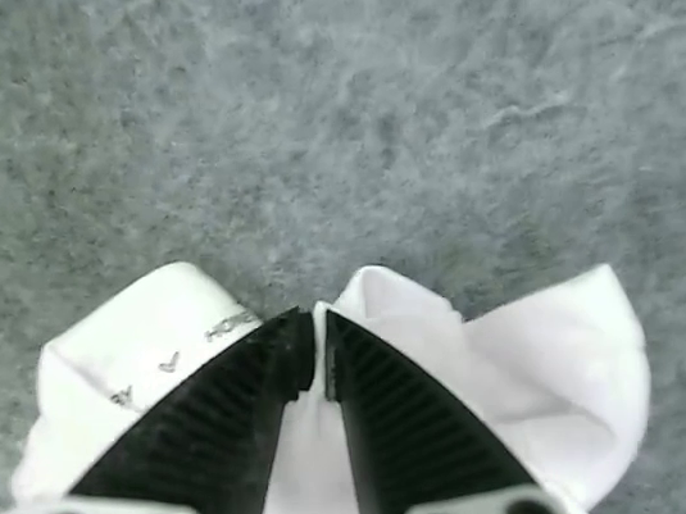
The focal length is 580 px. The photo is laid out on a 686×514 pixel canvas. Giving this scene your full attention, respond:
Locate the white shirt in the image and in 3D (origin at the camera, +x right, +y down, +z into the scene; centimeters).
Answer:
[516,358], at (4.0, 2.3, 13.5)

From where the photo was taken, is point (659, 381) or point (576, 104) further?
point (659, 381)

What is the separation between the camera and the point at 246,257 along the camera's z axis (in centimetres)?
15.2

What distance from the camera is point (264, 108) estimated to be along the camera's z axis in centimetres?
13.7

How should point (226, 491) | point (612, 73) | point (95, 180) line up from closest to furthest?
point (226, 491), point (612, 73), point (95, 180)

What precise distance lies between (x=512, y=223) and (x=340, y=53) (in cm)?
5.7

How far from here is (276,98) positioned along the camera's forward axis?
0.446 feet

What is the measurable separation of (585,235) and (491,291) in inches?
1.04

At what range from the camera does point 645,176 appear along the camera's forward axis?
0.134 m

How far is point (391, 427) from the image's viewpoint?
98mm

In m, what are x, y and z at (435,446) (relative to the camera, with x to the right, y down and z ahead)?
(0.015, 0.030, 0.093)

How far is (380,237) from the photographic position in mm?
146

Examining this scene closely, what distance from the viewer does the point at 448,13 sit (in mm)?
126

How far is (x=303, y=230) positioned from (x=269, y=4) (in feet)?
0.174

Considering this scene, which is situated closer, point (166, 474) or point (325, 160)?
point (166, 474)

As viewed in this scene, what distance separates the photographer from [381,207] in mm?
143

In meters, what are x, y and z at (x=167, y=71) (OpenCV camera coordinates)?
(-0.041, -0.043, 0.136)

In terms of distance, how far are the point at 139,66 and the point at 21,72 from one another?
2.9cm
